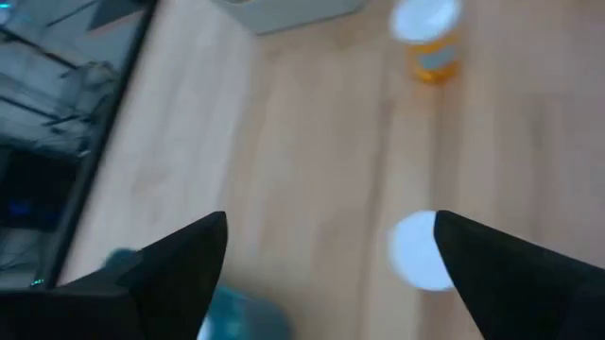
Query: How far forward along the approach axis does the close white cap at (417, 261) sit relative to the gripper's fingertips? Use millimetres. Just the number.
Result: 53
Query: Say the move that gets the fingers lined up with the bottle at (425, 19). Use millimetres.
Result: 80 right, 86 up
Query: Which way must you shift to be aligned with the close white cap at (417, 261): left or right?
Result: right
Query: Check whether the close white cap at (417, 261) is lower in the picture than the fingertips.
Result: yes
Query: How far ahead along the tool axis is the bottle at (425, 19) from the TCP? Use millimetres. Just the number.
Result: 156
